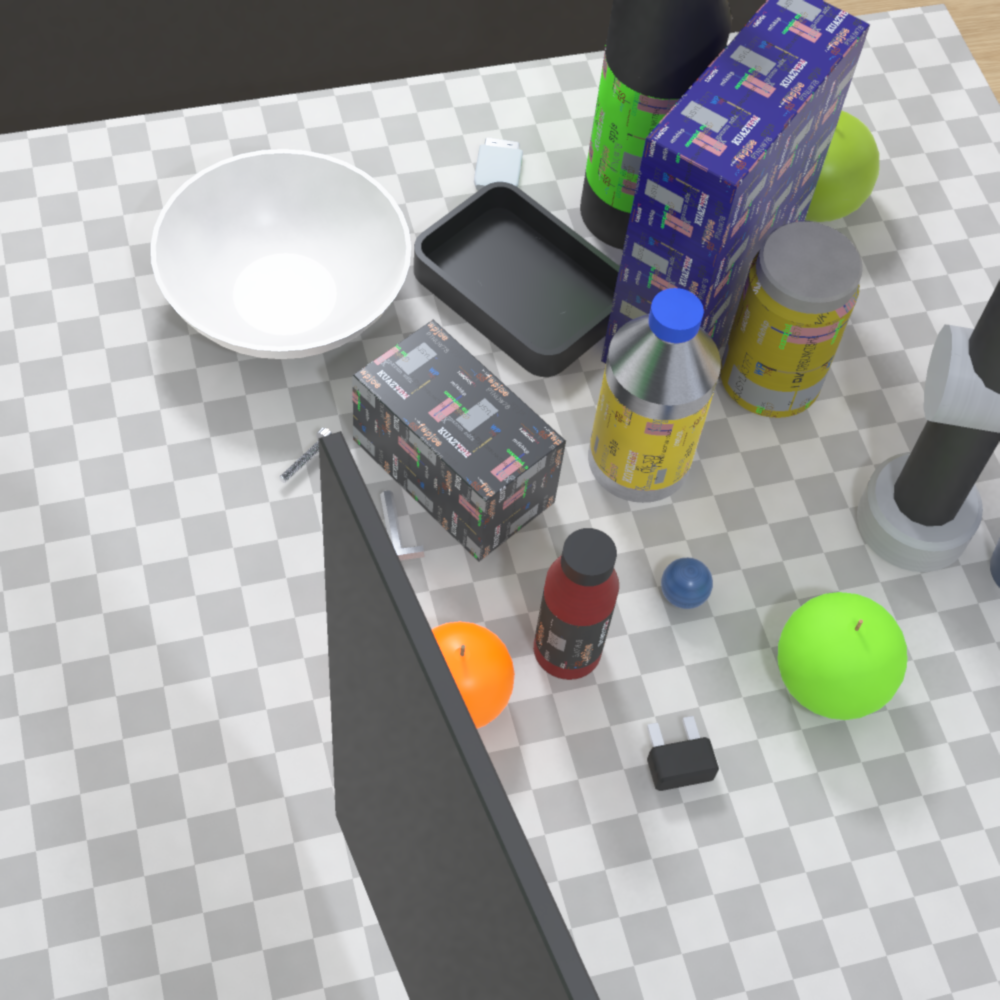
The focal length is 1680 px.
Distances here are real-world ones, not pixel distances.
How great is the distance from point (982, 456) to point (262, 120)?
57.9 cm

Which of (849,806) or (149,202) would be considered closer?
(849,806)

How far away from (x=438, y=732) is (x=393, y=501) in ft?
1.819

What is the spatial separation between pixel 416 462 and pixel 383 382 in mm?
53

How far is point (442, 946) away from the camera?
2.135 ft

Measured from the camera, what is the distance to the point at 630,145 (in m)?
1.106

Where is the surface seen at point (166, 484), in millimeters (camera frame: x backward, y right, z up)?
(-1068, -212, 10)

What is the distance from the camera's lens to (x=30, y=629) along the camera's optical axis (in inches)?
39.73

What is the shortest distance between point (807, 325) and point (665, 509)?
149 millimetres

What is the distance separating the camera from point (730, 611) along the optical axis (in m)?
1.048

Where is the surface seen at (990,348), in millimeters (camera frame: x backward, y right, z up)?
(-904, 264, 81)

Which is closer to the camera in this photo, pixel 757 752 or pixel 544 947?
pixel 544 947

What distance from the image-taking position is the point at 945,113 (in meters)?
1.284

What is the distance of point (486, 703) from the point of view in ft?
3.135

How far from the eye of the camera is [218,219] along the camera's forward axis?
3.777ft

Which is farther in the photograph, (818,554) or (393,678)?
(818,554)

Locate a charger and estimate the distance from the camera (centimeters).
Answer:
[681, 758], 97.4 centimeters

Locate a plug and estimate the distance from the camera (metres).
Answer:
[498, 163], 1.218 metres

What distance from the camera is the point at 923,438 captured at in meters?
1.002
